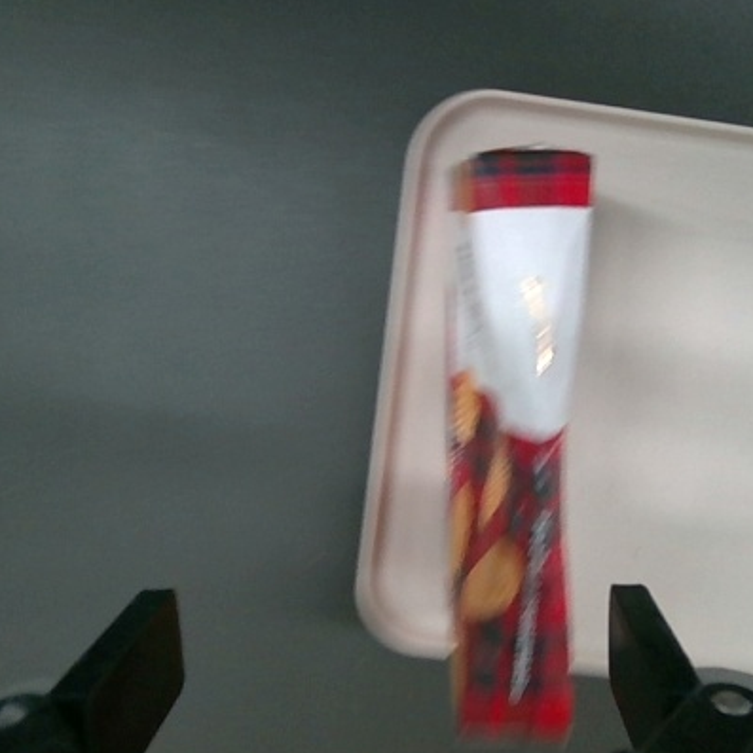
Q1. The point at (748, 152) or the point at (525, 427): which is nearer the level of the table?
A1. the point at (748, 152)

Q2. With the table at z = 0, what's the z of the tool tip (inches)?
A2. about 7.3 inches

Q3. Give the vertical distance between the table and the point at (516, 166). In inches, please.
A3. about 3.6 inches

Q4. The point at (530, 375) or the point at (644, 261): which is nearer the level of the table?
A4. the point at (644, 261)

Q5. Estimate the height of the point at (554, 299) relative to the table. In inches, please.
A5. about 3.8 inches

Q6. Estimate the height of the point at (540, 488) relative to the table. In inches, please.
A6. about 3.7 inches

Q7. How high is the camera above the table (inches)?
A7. about 13.3 inches

